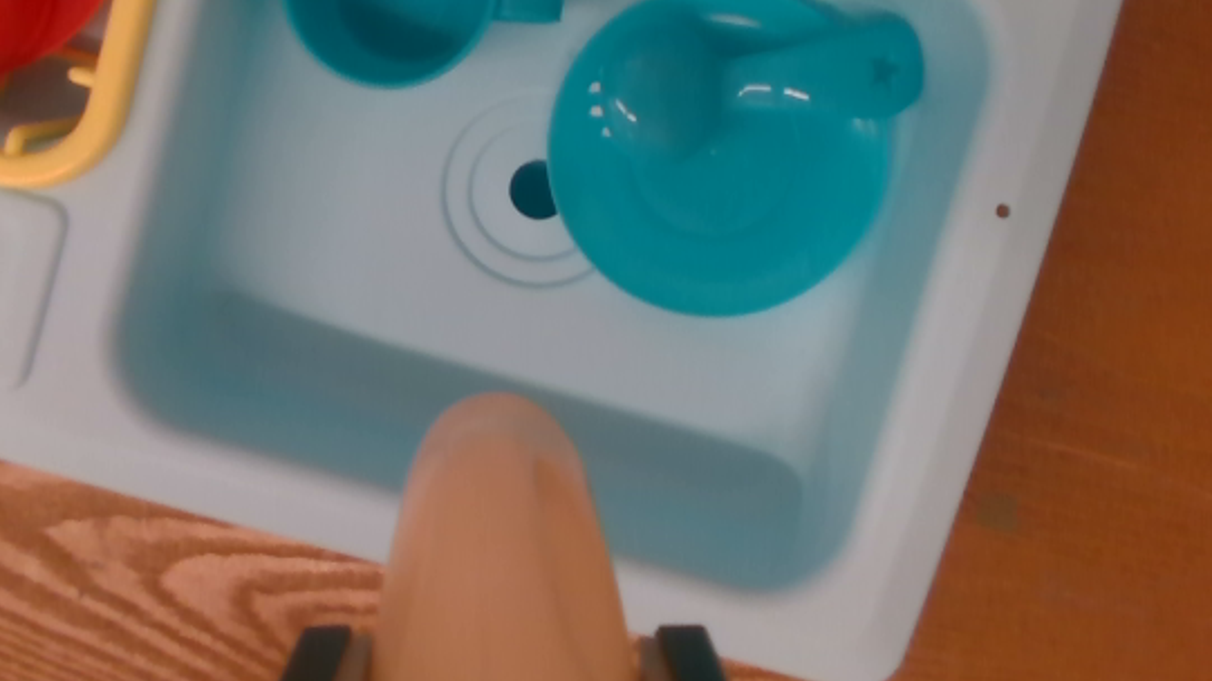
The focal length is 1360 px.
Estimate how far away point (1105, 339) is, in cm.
45.4
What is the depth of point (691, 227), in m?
0.41
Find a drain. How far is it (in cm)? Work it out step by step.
Location: (505, 222)
Endpoints: (488, 110), (528, 284)
Apparent size = sqrt((528 - 488)**2 + (284 - 110)**2) = 179 px
True size ~ 5.5 cm
Depth = focal length * true size / apparent size = 1360 * 5.5 / 179 = 41.8 cm
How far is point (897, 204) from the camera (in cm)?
39.4
